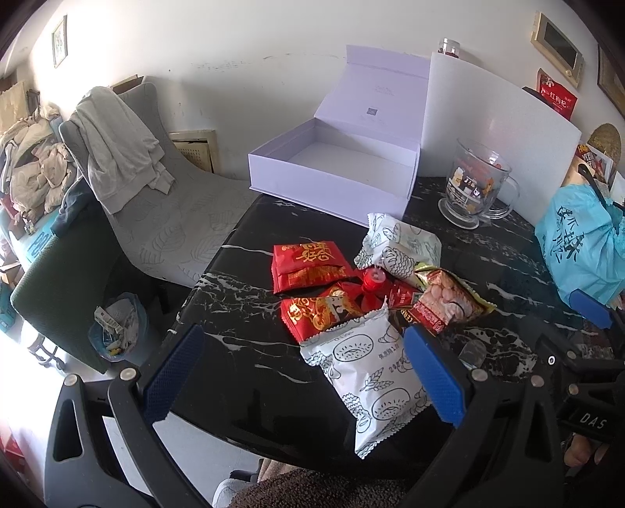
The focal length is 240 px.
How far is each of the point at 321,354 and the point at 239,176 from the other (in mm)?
928

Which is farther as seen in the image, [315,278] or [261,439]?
[315,278]

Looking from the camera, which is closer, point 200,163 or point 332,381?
point 332,381

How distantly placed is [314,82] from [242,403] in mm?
780

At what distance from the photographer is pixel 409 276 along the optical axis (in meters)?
0.217

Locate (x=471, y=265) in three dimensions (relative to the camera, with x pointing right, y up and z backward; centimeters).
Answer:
(22.0, -1.9, -26.3)

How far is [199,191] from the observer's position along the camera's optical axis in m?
0.820

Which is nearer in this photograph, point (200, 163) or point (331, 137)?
point (331, 137)

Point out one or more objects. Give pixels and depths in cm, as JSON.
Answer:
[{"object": "white printed snack packet", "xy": [370, 375], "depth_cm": 13.6}, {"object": "black marble table", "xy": [242, 382], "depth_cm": 17.2}]

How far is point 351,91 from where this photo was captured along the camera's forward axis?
17.35 inches

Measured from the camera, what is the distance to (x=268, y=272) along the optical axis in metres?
0.251

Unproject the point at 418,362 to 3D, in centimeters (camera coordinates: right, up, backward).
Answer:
(5.0, -5.0, -9.0)

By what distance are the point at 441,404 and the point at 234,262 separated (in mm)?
237

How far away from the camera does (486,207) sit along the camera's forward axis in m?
0.274

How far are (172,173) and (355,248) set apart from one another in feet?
2.638

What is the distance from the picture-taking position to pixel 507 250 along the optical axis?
0.932ft

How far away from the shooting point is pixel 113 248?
66.5 centimetres

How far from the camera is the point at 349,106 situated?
1.414 feet
